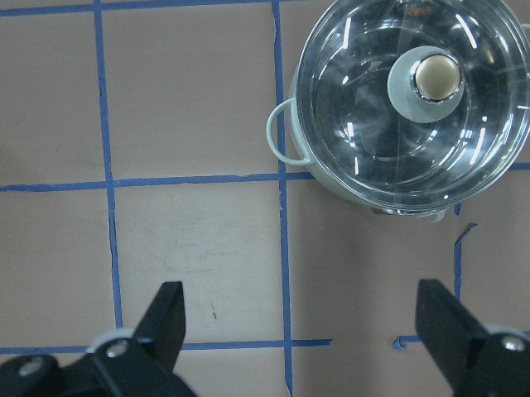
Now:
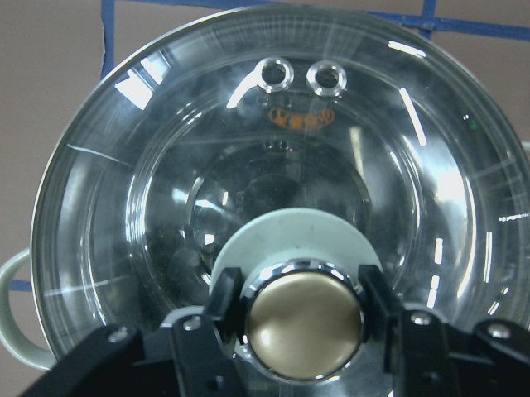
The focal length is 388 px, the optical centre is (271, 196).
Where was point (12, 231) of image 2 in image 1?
[222, 143]
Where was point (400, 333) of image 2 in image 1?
on the gripper
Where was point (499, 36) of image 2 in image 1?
out of view
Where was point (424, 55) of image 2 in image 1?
out of view
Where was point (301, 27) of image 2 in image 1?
out of view
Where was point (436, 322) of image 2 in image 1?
on the gripper
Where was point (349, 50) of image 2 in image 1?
out of view
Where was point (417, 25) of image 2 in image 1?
out of view
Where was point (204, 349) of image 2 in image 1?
on the gripper
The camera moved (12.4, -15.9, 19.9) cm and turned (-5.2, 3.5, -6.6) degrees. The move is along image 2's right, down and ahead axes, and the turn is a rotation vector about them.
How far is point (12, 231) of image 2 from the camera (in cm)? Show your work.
Same point in image 1: (222, 143)
Lens distortion: small
Without the rotation = (222, 143) rotated by (5.2, -3.5, 6.6) degrees = (205, 99)
Disparity in x = 205 - 12 = 193 px
Pixels from centre = 205 - 271 = -66 px
Depth = (focal length · move right - pixels from centre · move ahead) / disparity = (388 · 12.4 - (-66) · 19.9) / 193 = (4811.2 - (-1313.4)) / 193 = 6124.6 / 193 = 31.7 cm
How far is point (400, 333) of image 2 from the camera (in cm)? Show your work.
Same point in image 1: it moves with the camera, so can't triangulate
Depth by eye ≈ 10.7 cm
